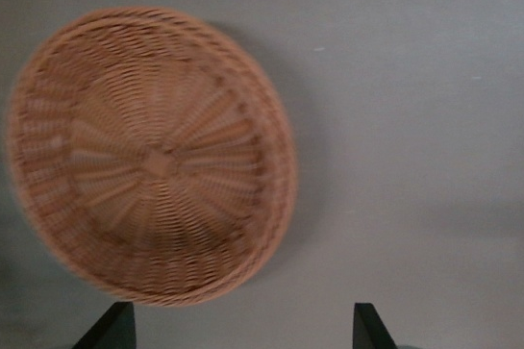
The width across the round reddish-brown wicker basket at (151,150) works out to 290 mm.
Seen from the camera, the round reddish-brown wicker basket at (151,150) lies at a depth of 392 mm.
